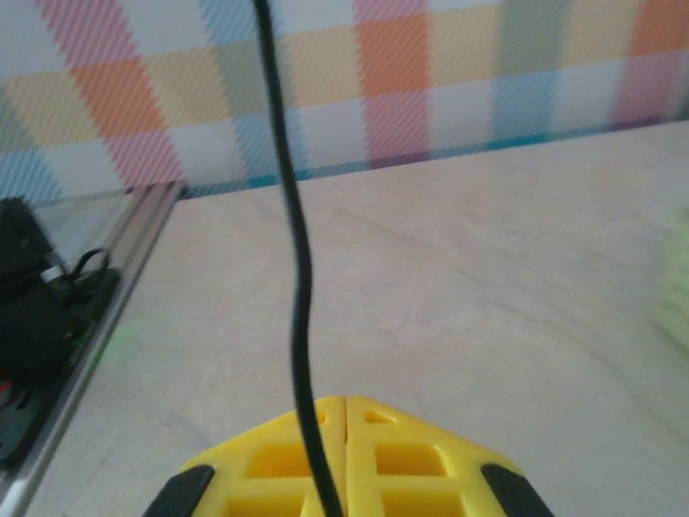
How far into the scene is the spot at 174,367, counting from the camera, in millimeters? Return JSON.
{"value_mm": 308}
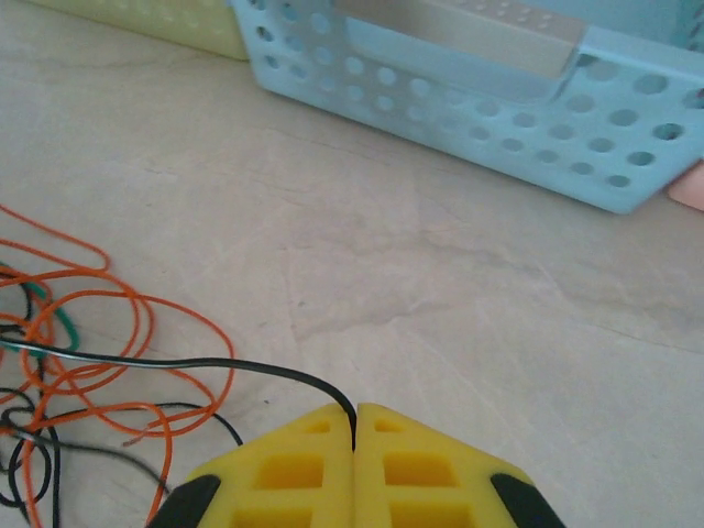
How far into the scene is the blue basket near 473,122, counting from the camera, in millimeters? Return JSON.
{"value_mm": 180}
